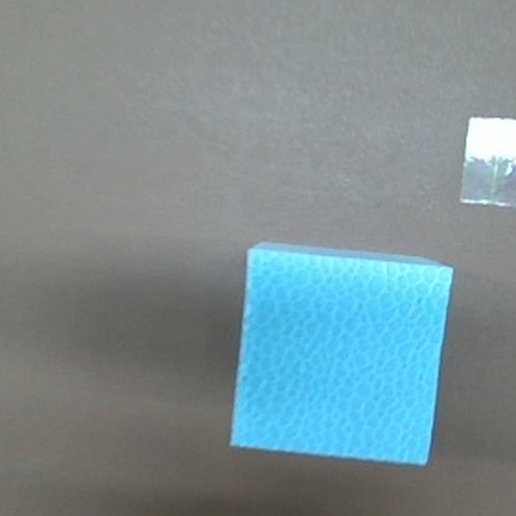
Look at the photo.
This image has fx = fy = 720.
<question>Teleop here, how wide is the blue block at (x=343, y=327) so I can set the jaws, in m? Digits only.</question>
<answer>0.058</answer>
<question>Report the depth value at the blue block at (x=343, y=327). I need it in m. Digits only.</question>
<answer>0.209</answer>
